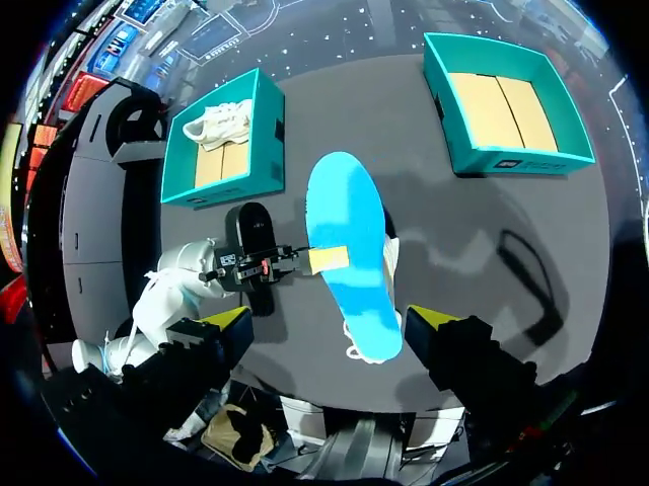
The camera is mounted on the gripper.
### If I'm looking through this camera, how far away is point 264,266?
23.8 cm

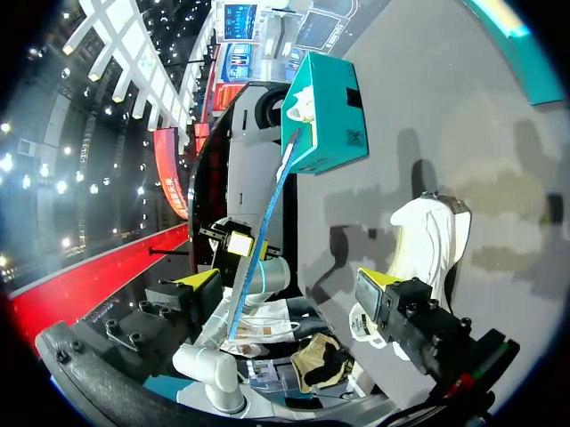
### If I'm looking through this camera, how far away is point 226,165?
254.4 cm

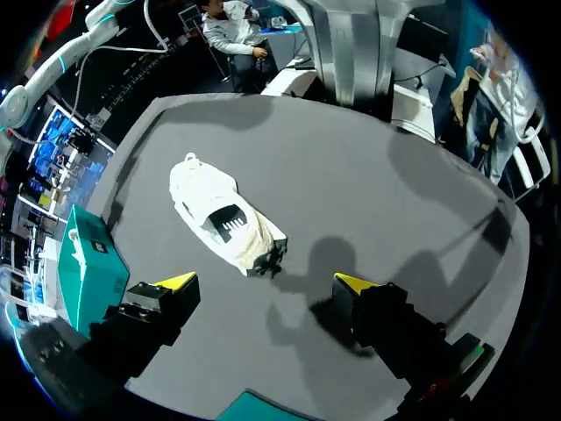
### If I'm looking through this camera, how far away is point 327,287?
25.7 cm

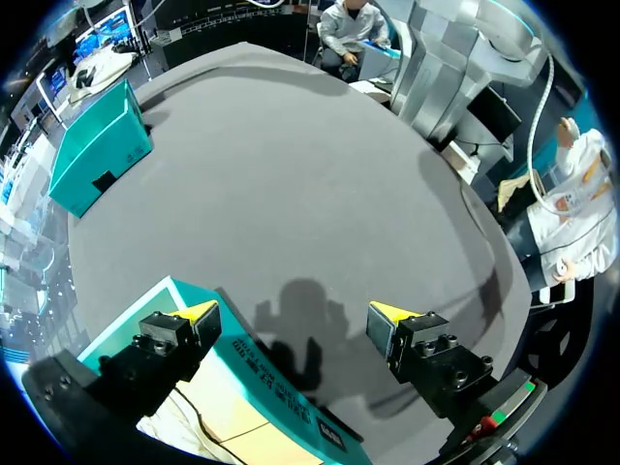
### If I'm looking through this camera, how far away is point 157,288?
15.2 cm

